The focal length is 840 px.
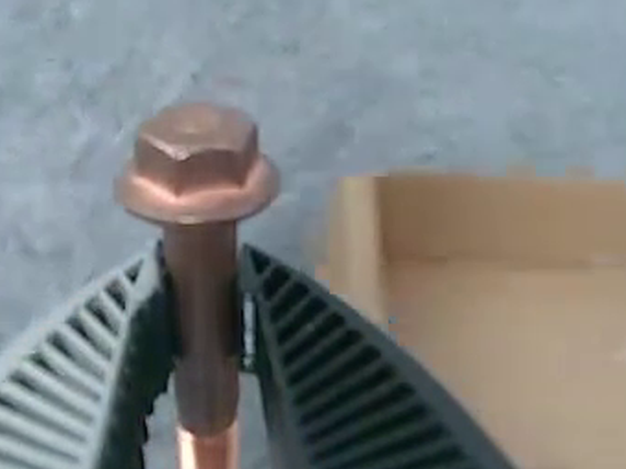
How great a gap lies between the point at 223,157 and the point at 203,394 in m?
0.043

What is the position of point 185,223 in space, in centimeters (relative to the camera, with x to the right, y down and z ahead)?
(-1.6, -0.1, 10.5)

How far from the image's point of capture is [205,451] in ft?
0.466

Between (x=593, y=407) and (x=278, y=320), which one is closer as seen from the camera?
(x=278, y=320)

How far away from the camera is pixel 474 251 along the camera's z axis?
271 mm

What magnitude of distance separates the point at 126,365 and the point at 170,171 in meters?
0.024

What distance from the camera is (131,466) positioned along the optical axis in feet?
0.330

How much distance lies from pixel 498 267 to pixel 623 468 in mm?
68

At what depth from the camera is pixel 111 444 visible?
9.2 centimetres

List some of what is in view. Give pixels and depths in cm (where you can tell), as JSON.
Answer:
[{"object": "copper-coloured hex-head metal bolt", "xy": [203, 359], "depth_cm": 12.5}, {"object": "shallow brown cardboard box", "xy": [418, 221]}]

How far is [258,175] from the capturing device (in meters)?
0.110

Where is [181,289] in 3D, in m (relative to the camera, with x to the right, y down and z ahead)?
(-0.018, 0.008, 0.116)

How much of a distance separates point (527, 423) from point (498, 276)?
0.048 meters

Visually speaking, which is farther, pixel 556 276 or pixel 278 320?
pixel 556 276

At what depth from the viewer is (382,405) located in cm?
9.5

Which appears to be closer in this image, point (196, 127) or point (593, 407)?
point (196, 127)

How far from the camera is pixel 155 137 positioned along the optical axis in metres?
0.106

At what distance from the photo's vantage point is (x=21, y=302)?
232mm
